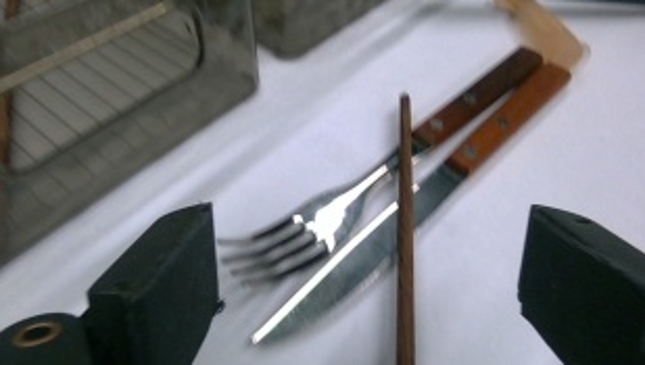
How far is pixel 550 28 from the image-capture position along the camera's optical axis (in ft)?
0.829

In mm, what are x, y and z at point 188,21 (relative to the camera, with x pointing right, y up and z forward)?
(-49, 59, 171)

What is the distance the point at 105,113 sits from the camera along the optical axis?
210 mm

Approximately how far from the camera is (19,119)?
0.204 m

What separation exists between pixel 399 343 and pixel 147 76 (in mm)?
175

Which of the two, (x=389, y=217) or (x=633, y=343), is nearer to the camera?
(x=633, y=343)

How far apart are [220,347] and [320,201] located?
6.8cm

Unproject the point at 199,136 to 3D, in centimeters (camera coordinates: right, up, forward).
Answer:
(-5.5, 2.1, 20.6)

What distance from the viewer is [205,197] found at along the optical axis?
184mm

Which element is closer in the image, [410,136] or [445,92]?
[410,136]

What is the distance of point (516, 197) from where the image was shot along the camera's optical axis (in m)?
0.190

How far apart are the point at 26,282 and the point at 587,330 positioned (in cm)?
17.1

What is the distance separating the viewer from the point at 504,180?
19.6 cm

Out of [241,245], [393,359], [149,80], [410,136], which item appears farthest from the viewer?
[149,80]

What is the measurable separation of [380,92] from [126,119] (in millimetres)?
121

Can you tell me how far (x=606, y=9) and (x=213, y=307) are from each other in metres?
0.318

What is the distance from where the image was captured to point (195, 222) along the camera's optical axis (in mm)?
88

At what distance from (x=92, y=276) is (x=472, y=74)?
204 millimetres

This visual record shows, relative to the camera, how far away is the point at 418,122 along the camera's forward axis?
218mm

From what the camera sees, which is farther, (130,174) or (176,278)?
(130,174)

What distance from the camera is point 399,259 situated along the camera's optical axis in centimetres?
16.4

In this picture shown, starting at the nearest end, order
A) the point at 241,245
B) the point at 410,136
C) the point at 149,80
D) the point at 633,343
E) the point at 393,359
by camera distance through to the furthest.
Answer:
the point at 633,343, the point at 393,359, the point at 241,245, the point at 410,136, the point at 149,80

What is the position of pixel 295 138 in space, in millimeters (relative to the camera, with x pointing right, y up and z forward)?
(-12, 20, 207)
